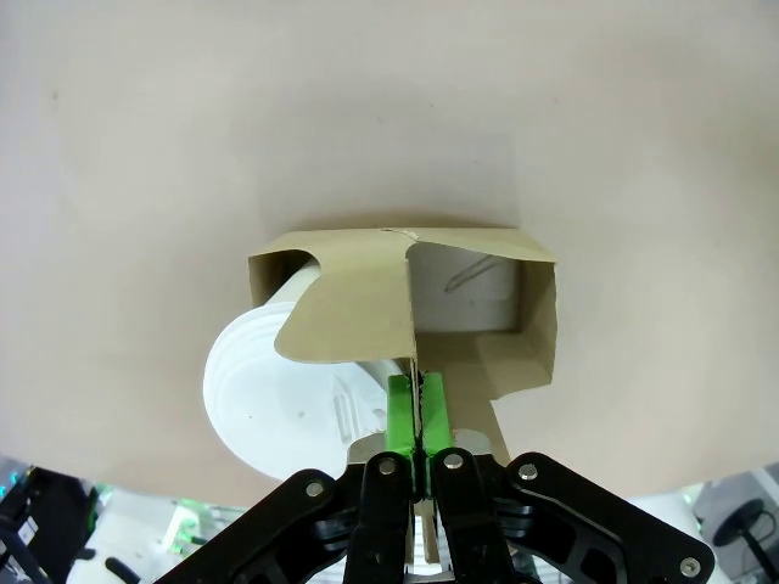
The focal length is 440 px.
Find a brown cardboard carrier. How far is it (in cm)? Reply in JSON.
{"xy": [353, 315], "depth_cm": 17.0}
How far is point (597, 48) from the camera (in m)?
0.270
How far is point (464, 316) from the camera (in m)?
0.344
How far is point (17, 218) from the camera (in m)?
0.321
